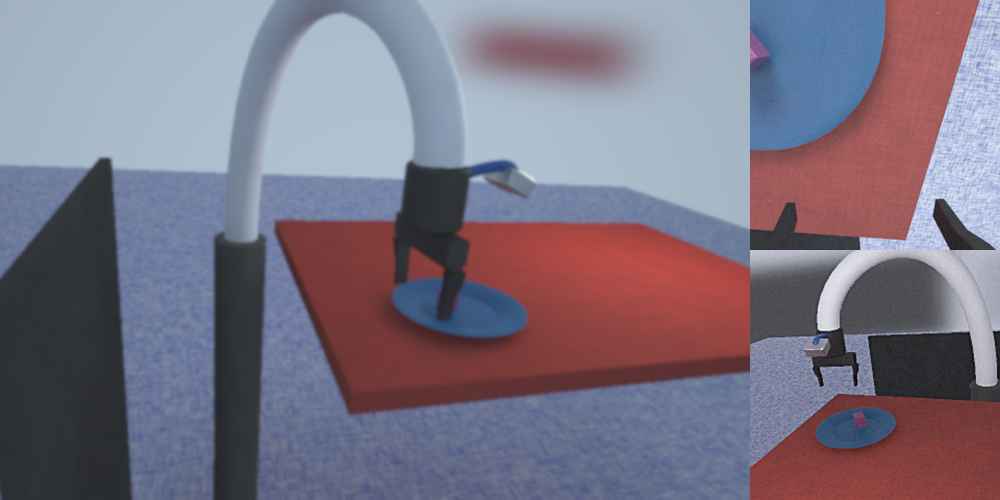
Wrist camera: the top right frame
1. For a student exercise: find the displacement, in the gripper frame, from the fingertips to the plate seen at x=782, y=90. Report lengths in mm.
left by 66, up by 72, forward by 67
